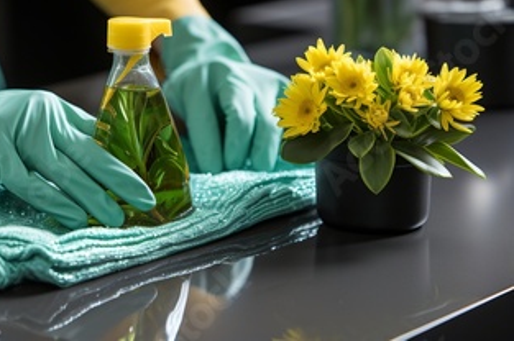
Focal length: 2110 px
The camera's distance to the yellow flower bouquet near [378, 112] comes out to one hundred forty-nine centimetres.
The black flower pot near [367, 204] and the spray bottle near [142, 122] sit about seventeen centimetres from each other.
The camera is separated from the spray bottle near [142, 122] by one hundred fifty-one centimetres.
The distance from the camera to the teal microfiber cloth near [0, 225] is one hundred fifty centimetres.
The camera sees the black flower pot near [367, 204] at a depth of one hundred fifty-two centimetres.
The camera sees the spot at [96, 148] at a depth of one hundred fifty centimetres.
